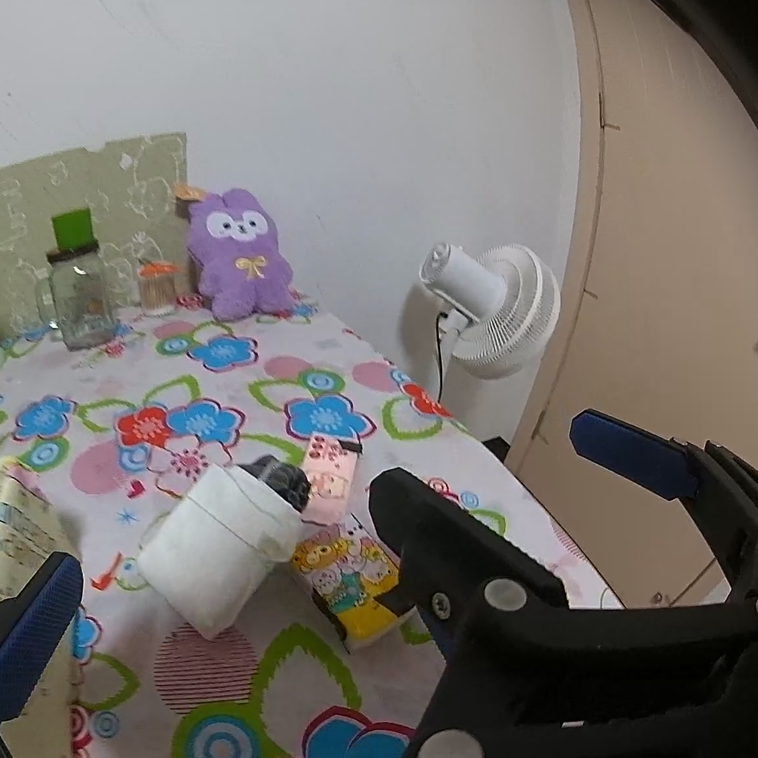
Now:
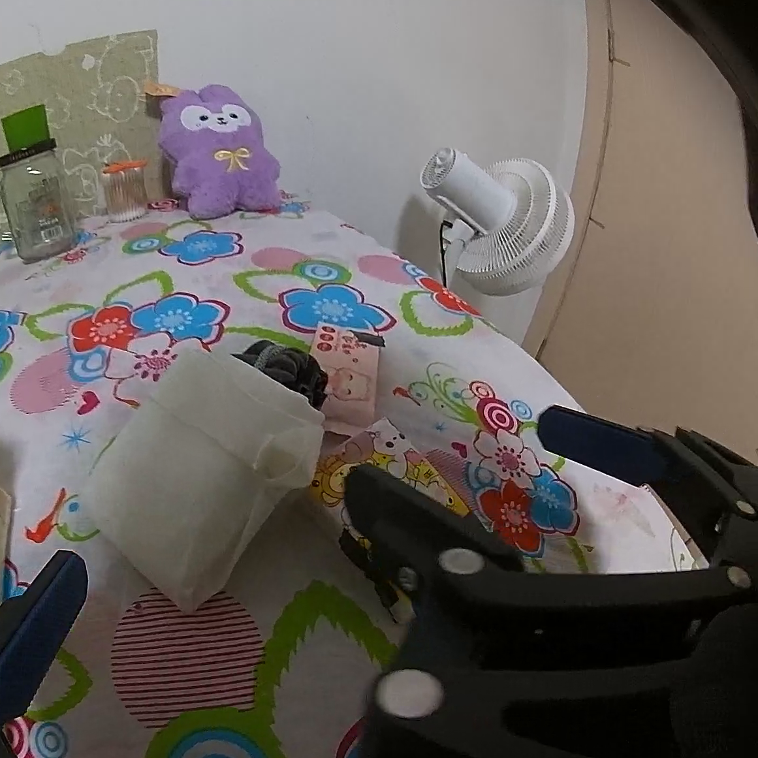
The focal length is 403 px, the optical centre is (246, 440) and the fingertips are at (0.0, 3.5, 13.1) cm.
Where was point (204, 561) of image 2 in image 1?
[220, 606]
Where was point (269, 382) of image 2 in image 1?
[268, 491]
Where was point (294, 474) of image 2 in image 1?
[280, 553]
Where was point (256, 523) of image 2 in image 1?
[256, 583]
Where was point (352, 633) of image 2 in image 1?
[318, 658]
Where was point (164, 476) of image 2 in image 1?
[195, 550]
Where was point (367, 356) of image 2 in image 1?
[347, 461]
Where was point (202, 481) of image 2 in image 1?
[220, 555]
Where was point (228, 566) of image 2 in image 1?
[236, 610]
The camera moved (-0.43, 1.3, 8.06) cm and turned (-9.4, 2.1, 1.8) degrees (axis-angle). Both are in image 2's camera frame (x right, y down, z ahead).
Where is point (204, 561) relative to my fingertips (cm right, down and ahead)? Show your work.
Match in image 1: (220, 606)
Lens distortion: too large to triangulate
Depth: about 13.2 cm
Right of the camera = (x - centre x) * depth / focal length = (204 - 246) * 13.2 / 403 = -1.4 cm
Down from the camera = (y - centre y) * depth / focal length = (561 - 440) * 13.2 / 403 = 4.0 cm
Offset = (right, down, depth) - fingertips = (-1.4, 4.0, 13.2) - (0.0, 3.5, 13.1) = (-1.4, 0.5, 0.1) cm
If I closed now, would that point be between the fingertips? yes
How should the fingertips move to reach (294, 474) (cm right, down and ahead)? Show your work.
Match in image 1: (280, 553)
Lens distortion: small
Without the rotation = (280, 553) rotated by (9.4, -2.1, -1.8) degrees = (267, 483)
Parallax in x = 267 - 294 = -27 px
Pixels from centre = 267 - 246 = 21 px
Depth = (focal length * move right - pixels from centre * move ahead) / parallax = (403 * (-0.43) - 21 * 8.06) / (-27) = (-173.29 - 169.26) / (-27) = -342.55 / (-27) = 12.7 cm
Right of the camera = (x - centre x) * depth / focal length = (294 - 246) * 12.7 / 403 = 1.5 cm
Down from the camera = (y - centre y) * depth / focal length = (474 - 440) * 12.7 / 403 = 1.1 cm
Offset = (right, down, depth) - fingertips = (1.5, 1.1, 12.7) - (0.0, 3.5, 13.1) = (1.5, -2.4, -0.4) cm
If I closed now, would that point be between the fingertips? no
